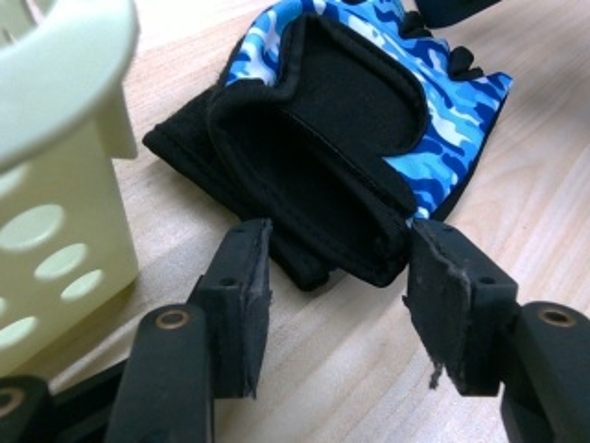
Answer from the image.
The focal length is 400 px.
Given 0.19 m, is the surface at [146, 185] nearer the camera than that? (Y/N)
Y
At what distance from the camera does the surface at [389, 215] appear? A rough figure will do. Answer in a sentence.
The estimated depth of the surface at [389, 215] from the camera is 0.09 m.
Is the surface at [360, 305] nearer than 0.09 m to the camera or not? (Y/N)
N
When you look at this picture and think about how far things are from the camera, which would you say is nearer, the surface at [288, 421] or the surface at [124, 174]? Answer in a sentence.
Of the two, the surface at [288, 421] and the surface at [124, 174], the one nearest the camera is the surface at [288, 421].
